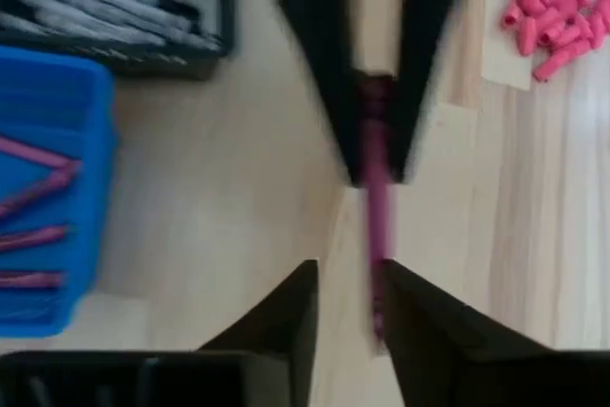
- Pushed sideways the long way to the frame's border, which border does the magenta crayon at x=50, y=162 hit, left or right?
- Right
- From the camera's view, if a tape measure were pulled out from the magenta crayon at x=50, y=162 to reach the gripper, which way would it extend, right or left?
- Right
